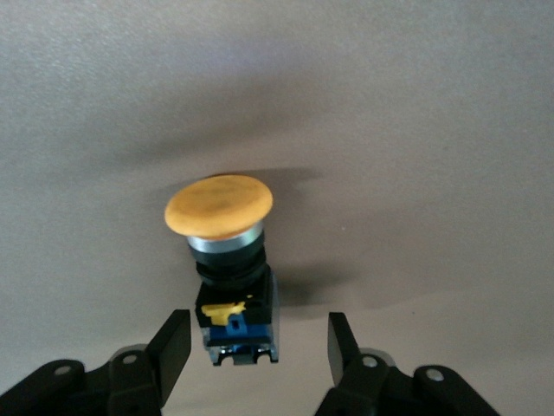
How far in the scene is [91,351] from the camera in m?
0.193

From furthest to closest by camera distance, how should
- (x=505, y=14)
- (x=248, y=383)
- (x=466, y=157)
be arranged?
(x=248, y=383) > (x=466, y=157) > (x=505, y=14)

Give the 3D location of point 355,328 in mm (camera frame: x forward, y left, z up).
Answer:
(179, -40, -62)

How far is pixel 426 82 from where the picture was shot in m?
0.116

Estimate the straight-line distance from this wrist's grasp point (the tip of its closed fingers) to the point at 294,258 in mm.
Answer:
45

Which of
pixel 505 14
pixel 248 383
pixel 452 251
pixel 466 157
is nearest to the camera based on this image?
pixel 505 14

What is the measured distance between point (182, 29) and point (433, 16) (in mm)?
81

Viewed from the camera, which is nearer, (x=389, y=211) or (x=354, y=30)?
(x=354, y=30)

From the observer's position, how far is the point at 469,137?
0.125 meters

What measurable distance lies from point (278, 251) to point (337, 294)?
39 mm

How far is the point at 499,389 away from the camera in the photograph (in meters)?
0.204

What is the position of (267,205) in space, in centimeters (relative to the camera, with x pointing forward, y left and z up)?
(11.6, 0.4, 0.2)

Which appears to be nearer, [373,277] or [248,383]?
[373,277]

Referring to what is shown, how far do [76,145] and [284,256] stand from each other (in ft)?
0.318

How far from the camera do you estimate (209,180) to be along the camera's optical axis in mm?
130

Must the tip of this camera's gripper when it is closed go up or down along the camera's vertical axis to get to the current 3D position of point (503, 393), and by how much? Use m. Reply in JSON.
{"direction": "down", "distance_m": 0.050}

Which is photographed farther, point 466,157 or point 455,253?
point 455,253

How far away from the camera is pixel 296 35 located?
10.9 centimetres

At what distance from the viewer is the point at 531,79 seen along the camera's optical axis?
0.115m

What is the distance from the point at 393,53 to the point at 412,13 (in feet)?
0.040

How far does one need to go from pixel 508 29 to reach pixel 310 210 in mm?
91

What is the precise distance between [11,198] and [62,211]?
0.83 inches

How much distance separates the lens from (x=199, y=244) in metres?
0.117

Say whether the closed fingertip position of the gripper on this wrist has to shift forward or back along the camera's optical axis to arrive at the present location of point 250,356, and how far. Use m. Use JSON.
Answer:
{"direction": "back", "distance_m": 0.026}

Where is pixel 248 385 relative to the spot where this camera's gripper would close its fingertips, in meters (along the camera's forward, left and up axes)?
(0.042, 0.009, -0.045)

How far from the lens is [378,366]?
110mm

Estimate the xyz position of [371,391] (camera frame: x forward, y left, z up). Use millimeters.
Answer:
(94, -26, -51)
